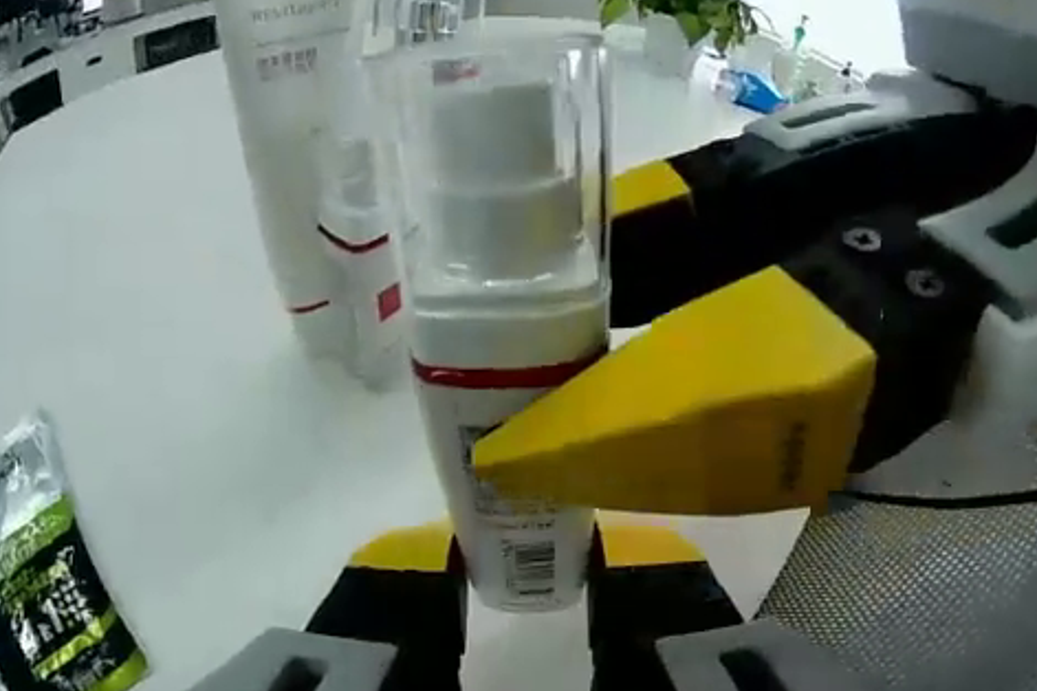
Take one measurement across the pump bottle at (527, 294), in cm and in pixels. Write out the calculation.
Real size ≈ 2.5 cm
Opposite edges: (405, 303), (610, 288)
Size in the image = √((610 - 405)² + (303 - 288)²) = 206 px
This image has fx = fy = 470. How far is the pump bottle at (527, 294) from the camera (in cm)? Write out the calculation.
Distance from the camera = focal length × real size / size in the image = 470 × 2.5 / 206 = 5.7 cm
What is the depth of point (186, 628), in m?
0.110
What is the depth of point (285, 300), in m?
0.193
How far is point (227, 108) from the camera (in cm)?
46.0
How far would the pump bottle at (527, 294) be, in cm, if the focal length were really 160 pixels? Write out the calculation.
Distance from the camera = focal length × real size / size in the image = 160 × 2.5 / 206 = 1.9 cm
